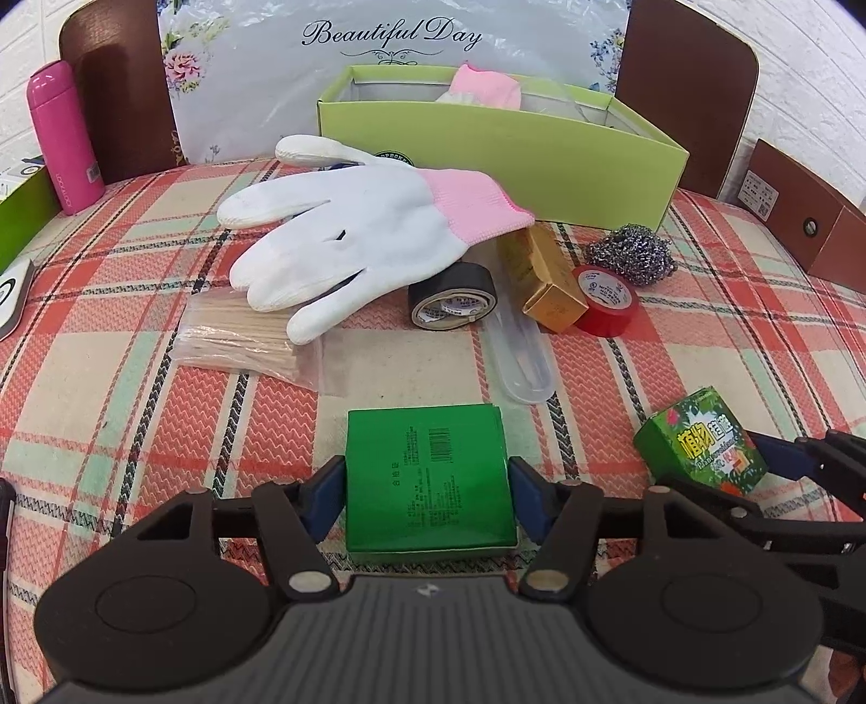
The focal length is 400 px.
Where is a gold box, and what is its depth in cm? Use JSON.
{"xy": [542, 276], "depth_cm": 19.9}
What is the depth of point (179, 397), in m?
0.177
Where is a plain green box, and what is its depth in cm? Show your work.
Position in the image: (431, 482)
Edge pixels: (346, 488), (507, 480)
Apparent size = √((507 − 346)² + (488 − 480)²) = 161 px
Physical size ≈ 5.6 cm
Distance = focal length × physical size ÷ apparent size = 400 × 5.6 ÷ 161 = 13.9 cm
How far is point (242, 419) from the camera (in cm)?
17.5
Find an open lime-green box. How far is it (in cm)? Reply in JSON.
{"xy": [504, 147], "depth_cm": 24.5}
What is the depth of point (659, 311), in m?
0.247
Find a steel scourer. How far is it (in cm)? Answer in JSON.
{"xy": [631, 255], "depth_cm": 23.0}
